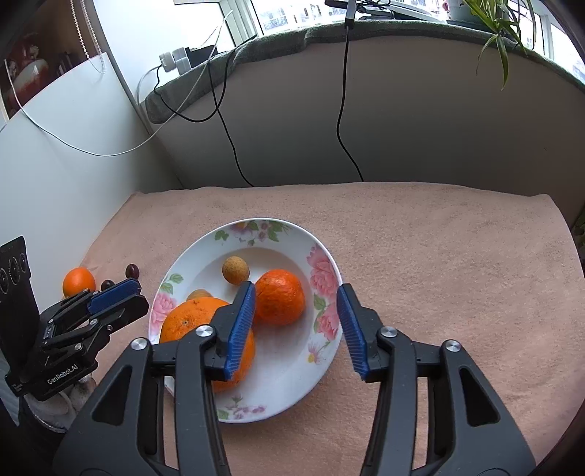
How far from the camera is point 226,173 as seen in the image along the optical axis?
1.625 ft

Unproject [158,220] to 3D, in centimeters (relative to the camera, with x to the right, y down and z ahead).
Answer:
(-23.2, -2.0, 33.5)

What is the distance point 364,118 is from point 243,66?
8.53 inches

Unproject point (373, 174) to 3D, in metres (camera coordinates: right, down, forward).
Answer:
(0.143, -0.104, 0.383)

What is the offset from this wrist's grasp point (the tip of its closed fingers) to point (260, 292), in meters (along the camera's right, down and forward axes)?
(-0.025, 0.007, 0.025)

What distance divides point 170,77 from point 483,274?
0.682m

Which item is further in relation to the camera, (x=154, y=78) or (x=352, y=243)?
(x=154, y=78)

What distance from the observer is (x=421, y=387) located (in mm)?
110

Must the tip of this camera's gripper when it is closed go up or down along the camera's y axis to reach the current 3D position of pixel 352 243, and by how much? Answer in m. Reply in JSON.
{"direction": "up", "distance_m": 0.026}

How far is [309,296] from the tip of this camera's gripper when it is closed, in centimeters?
4.1

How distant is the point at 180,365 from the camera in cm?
5.6

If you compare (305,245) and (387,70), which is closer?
(305,245)

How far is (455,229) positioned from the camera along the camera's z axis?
18.1 centimetres

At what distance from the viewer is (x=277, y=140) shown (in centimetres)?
39.0

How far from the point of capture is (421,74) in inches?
8.92

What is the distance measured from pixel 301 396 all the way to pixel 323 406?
0.108ft

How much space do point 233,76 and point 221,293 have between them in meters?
0.344

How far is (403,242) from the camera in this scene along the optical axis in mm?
191

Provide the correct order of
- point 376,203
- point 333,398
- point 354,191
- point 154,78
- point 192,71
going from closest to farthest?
point 333,398 < point 376,203 < point 354,191 < point 192,71 < point 154,78

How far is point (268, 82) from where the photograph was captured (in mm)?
308

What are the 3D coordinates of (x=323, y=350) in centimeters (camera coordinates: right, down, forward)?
(1.8, 7.4, 12.6)

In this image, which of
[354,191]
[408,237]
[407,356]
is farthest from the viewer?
[354,191]

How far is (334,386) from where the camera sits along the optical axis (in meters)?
0.130

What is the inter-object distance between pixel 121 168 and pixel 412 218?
23.79 inches

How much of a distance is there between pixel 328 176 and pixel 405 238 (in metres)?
0.255

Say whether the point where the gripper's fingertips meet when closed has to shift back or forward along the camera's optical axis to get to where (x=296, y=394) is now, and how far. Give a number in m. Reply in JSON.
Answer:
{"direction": "back", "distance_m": 0.020}
